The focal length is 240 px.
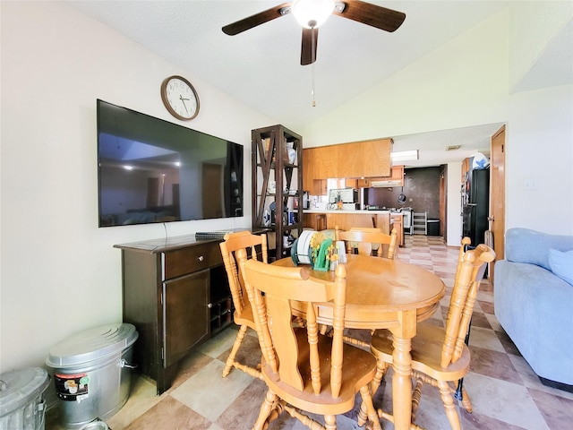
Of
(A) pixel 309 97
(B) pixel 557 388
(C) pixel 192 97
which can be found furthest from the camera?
(A) pixel 309 97

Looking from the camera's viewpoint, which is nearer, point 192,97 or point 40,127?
point 40,127

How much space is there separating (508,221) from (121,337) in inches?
153

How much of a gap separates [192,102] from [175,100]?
20 centimetres

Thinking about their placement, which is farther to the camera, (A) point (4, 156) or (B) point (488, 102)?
(B) point (488, 102)

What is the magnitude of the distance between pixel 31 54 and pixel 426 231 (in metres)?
9.54

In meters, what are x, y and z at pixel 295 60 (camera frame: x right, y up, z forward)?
(0.09, 1.59, 2.48)

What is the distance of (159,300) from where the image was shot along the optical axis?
1482 millimetres

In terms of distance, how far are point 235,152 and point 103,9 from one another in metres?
1.41

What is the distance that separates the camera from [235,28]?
4.99 feet

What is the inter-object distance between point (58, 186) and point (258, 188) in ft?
6.64

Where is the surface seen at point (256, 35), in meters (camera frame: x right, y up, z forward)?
(-0.26, 1.55, 2.08)

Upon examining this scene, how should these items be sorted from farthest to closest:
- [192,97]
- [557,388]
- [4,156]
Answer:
[192,97]
[557,388]
[4,156]

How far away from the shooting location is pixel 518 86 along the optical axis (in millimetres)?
2562

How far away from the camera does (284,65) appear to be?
8.28 feet

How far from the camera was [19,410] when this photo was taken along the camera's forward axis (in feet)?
3.34

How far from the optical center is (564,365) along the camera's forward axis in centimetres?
144

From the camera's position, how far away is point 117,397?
4.49ft

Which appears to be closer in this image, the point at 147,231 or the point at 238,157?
the point at 147,231

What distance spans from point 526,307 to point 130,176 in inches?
111

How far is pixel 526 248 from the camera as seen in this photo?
1.90m

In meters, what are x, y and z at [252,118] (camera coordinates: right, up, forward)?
(-0.43, 1.24, 3.09)

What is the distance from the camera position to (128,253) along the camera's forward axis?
1.63 meters
